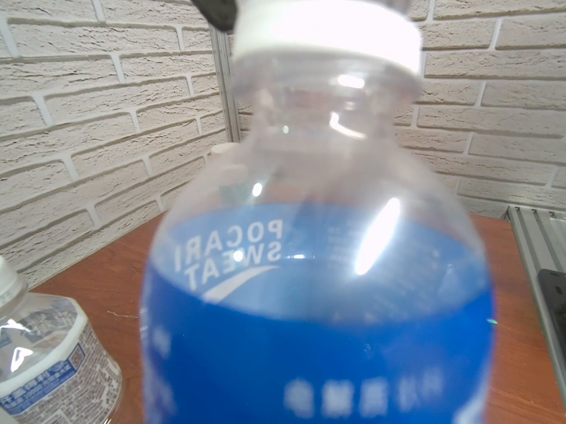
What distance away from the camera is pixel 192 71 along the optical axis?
2.341ft

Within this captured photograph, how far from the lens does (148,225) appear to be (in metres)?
0.611

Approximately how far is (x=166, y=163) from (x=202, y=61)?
271mm

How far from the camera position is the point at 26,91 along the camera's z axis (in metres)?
0.458

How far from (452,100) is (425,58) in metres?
0.096

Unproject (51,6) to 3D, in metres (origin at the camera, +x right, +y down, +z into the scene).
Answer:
(-0.367, -0.308, 0.467)

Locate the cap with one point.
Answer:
(328, 36)

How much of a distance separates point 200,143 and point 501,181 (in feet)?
2.429

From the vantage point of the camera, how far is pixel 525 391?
0.267 meters

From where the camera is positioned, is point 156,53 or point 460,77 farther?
point 156,53

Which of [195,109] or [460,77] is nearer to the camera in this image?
[460,77]

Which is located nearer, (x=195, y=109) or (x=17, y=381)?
(x=17, y=381)

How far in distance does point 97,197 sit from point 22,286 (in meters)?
0.472

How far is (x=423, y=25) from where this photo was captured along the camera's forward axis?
50.6cm

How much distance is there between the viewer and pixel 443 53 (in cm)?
50.7

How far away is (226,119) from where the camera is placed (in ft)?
2.741

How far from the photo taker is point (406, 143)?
0.607m

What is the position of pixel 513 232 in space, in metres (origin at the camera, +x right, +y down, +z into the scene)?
(0.447, 0.038, 0.487)
